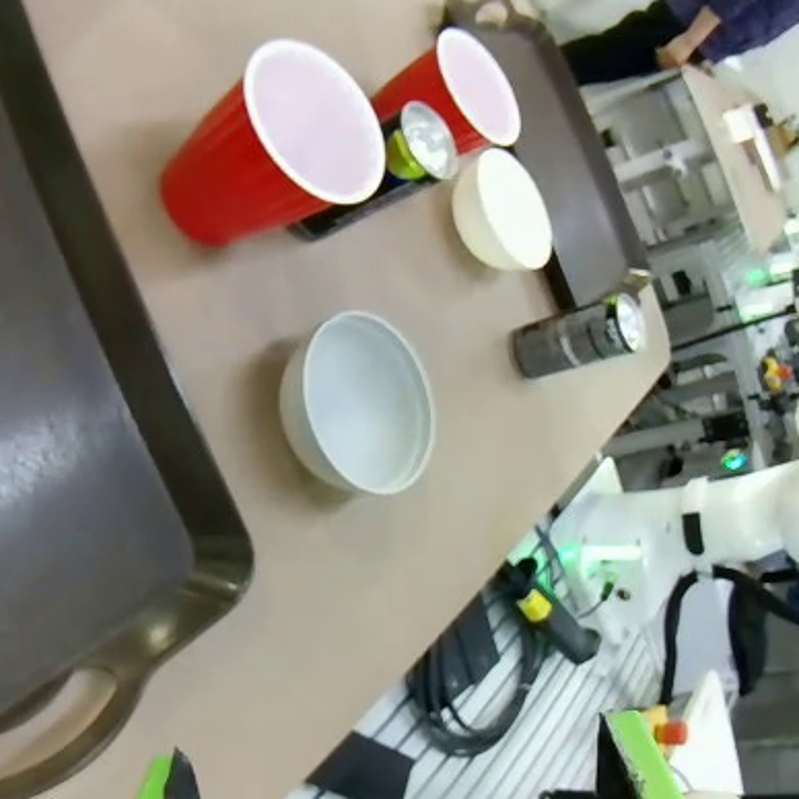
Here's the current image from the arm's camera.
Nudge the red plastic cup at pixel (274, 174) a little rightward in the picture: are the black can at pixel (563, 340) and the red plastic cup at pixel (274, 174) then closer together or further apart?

Closer together

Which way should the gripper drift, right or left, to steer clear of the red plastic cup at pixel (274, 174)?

Right

